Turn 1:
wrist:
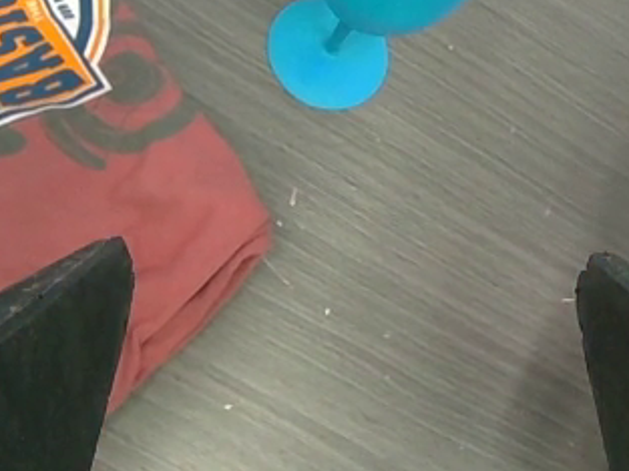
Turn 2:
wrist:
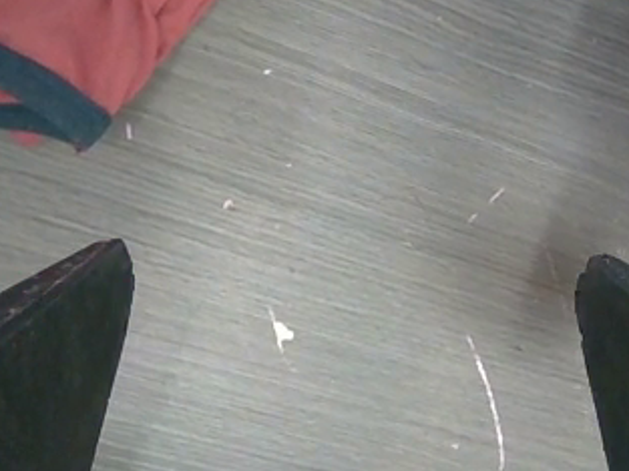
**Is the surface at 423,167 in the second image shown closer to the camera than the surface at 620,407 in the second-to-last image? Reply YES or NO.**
NO

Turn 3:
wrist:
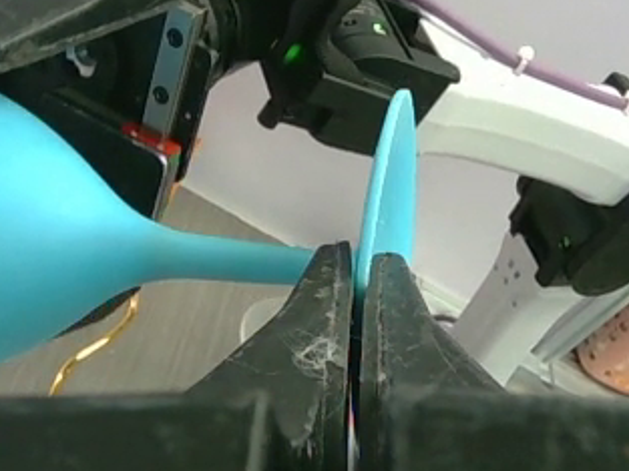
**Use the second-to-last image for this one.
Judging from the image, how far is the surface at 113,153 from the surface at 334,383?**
0.157 m

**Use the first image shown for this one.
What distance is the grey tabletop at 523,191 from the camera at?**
0.482 m

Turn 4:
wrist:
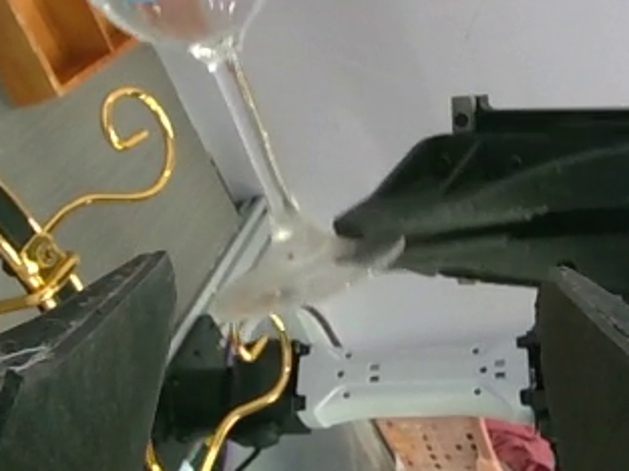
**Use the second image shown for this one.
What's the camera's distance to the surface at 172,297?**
0.383 m

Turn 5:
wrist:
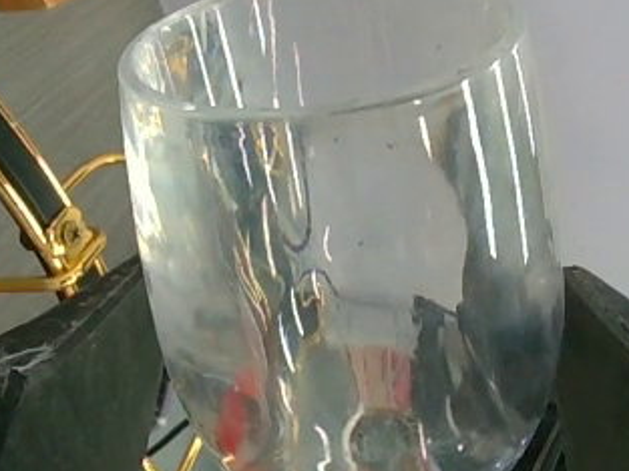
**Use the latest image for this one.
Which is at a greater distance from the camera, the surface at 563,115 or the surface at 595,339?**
The surface at 563,115

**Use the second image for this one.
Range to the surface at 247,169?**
0.376 m

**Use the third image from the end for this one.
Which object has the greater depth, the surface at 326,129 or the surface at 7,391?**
The surface at 7,391

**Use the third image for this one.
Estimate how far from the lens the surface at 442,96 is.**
0.369 m

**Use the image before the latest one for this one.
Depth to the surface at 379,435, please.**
1.165 m

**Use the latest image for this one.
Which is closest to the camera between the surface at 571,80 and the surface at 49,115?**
The surface at 49,115

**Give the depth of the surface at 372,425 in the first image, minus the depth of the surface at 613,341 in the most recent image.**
0.338 m

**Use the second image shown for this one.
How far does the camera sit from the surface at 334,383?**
0.403 m

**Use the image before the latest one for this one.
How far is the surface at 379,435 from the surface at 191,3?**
1.010 m

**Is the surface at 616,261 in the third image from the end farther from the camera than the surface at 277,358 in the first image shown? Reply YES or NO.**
YES

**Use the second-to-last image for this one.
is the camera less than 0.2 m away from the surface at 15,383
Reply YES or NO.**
YES

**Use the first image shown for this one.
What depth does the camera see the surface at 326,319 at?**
0.439 m

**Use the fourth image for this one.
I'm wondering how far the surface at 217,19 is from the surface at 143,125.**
0.580 m

